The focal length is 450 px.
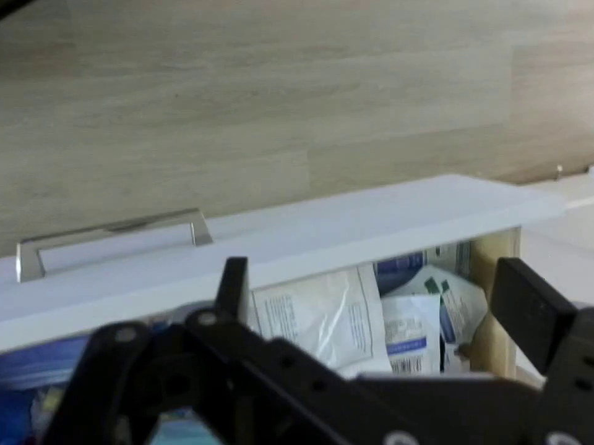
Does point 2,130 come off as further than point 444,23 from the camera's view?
No

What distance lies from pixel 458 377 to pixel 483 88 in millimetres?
1490

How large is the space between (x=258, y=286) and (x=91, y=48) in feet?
2.985

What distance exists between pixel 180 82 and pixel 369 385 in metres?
1.101

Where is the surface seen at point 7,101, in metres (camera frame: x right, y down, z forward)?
(-0.627, -0.262, 0.968)

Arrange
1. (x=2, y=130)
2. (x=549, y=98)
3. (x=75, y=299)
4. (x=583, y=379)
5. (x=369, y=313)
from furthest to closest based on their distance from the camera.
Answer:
(x=549, y=98) > (x=2, y=130) > (x=369, y=313) > (x=75, y=299) > (x=583, y=379)

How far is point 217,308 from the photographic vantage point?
119 millimetres

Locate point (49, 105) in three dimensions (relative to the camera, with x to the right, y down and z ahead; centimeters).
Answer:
(-55.3, -26.1, 99.9)

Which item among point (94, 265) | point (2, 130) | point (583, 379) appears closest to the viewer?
point (583, 379)

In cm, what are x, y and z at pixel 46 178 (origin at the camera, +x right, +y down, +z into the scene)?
(-57.7, -10.2, 102.9)

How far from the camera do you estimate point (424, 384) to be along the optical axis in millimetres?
96

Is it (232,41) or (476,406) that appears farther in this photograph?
(232,41)

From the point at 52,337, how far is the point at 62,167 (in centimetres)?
86.5

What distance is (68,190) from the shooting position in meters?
1.052

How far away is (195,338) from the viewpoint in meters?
0.108

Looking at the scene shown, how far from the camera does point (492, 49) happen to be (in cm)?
138.9

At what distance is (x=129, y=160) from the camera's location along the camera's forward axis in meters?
1.086

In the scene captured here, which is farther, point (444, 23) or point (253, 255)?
point (444, 23)

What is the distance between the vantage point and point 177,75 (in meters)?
1.083

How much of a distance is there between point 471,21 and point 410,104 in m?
0.302

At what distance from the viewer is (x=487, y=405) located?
0.089 metres

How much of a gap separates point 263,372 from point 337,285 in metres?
0.340

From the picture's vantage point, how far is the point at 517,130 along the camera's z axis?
4.919 feet
